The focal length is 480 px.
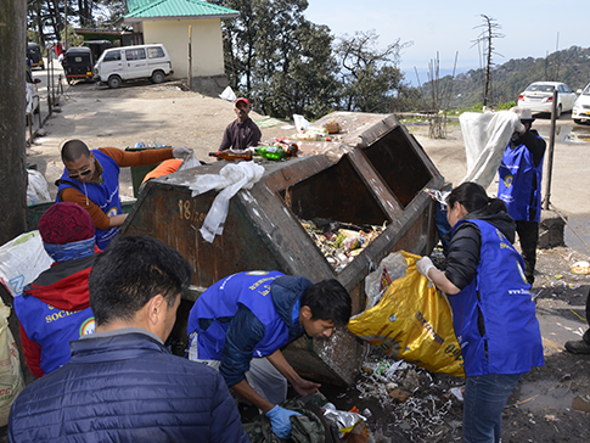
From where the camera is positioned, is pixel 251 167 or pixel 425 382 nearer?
pixel 251 167

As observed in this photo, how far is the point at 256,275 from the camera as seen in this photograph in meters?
2.23

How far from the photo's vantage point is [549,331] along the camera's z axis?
13.2ft

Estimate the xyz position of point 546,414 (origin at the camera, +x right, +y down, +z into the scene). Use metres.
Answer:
(1.59, 1.22, 3.00)

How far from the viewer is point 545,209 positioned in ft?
20.8

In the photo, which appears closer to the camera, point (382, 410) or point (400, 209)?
point (382, 410)

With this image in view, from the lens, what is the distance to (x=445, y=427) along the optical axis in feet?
9.34

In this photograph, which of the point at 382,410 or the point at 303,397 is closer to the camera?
the point at 303,397

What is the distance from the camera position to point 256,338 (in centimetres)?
202

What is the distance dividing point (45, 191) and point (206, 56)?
1607 cm

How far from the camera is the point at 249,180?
2674 millimetres

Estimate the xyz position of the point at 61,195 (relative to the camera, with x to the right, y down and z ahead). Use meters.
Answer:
(-1.58, -0.18, 3.22)

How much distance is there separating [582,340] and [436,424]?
5.48 feet

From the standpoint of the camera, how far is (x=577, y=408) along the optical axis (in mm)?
3072

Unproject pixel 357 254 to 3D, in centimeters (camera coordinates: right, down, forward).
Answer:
(40, 22, 309)

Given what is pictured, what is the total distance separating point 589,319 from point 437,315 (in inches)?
75.4

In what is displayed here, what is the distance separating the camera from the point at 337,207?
4.40 metres

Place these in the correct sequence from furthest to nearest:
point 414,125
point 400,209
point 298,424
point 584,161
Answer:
point 414,125
point 584,161
point 400,209
point 298,424

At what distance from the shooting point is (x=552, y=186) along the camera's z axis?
8466 mm

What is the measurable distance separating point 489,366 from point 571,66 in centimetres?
5483

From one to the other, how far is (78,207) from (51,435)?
1.57m

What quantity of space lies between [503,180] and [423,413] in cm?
255

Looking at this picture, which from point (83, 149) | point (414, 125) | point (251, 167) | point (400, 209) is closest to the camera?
point (251, 167)
